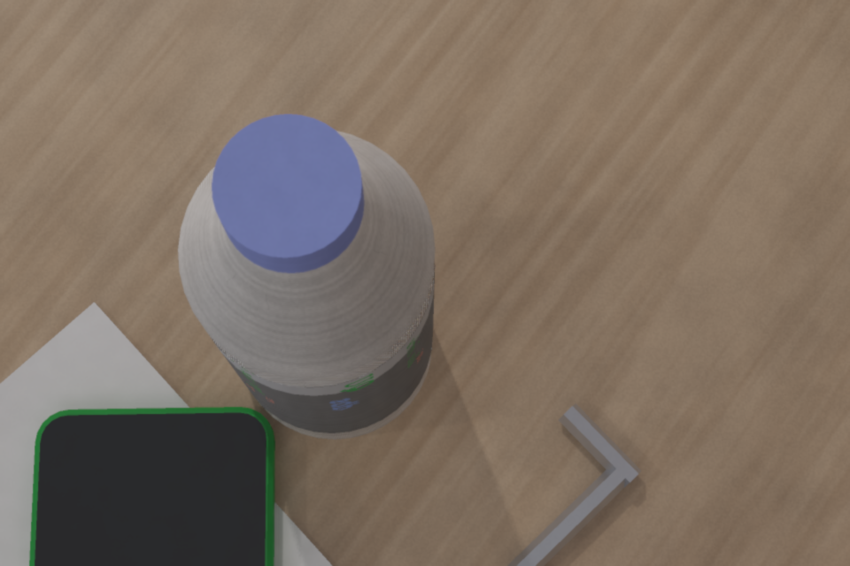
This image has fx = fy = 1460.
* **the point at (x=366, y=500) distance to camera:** 44.2 cm
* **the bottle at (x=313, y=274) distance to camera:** 30.7 cm
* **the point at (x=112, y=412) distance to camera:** 43.8 cm
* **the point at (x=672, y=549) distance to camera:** 43.8 cm
